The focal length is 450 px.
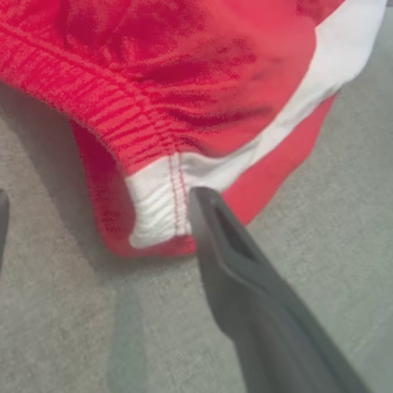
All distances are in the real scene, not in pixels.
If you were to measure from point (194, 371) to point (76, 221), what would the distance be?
0.189 feet

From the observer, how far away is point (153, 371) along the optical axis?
0.133 m

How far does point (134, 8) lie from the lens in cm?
12.5

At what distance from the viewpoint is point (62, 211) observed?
132 mm

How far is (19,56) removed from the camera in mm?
122

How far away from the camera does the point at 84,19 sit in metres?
0.123

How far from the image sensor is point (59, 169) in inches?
5.41

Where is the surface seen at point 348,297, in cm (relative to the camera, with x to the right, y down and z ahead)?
(6.0, 4.0, 19.9)

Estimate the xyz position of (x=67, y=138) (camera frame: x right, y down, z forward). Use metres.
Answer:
(-0.042, -0.019, 0.145)

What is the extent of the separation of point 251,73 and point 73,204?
0.068m

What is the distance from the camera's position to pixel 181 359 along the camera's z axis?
0.462 feet

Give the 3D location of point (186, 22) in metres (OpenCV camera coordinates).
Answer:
(-0.003, -0.051, 0.131)

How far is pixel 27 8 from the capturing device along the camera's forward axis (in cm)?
12.4

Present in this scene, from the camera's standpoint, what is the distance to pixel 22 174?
12.9cm
